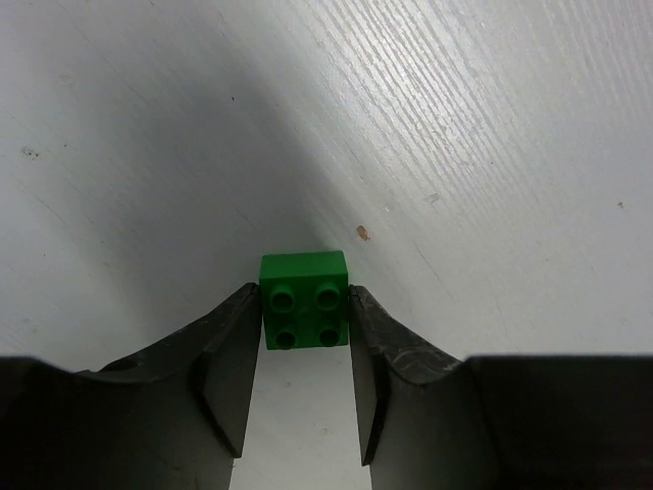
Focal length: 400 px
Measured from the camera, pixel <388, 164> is 145 millimeters away.
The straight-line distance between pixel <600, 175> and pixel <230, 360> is 149 millimeters.
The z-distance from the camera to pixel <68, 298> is 161 millimeters.
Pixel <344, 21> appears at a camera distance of 126 millimeters.
